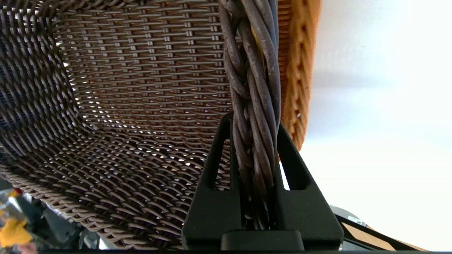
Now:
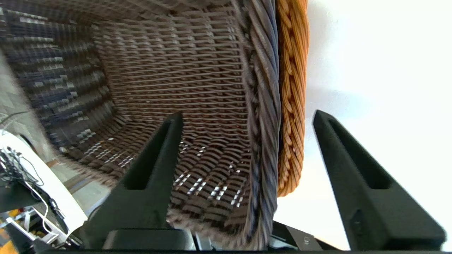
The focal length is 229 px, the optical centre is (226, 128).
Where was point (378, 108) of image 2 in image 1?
[378, 76]
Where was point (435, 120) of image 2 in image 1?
[432, 85]
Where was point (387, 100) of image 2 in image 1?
[388, 67]
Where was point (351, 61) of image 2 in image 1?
[356, 29]
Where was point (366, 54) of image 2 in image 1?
[370, 21]
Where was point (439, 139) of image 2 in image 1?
[433, 103]
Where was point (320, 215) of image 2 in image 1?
[318, 180]
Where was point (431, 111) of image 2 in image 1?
[428, 77]
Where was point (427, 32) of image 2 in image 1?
out of view
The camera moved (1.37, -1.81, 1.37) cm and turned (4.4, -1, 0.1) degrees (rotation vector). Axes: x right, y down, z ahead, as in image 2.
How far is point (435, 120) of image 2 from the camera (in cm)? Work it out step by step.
Same point in image 1: (432, 85)
Lens distortion: small
With the camera's turn undone = (432, 85) rotated by (-4.4, 1, -0.1) degrees = (437, 102)
Shift in y = 102 - 120 = -18 px
Pixels from centre = 102 - 128 = -26 px
Depth = (focal length * move down - pixels from centre * move ahead) / shift = (229 * (-1.81) - (-26) * 1.37) / (-18) = (-414.49 - (-35.62)) / (-18) = -378.87 / (-18) = 21.0 cm
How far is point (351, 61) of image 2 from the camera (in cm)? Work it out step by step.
Same point in image 1: (356, 29)
Lens distortion: small
With the camera's turn undone = (356, 29) rotated by (-4.4, 1, -0.1) degrees = (357, 48)
Shift in y = 48 - 61 = -13 px
Pixels from centre = 48 - 128 = -80 px
Depth = (focal length * move down - pixels from centre * move ahead) / shift = (229 * (-1.81) - (-80) * 1.37) / (-13) = (-414.49 - (-109.6)) / (-13) = -304.89 / (-13) = 23.5 cm
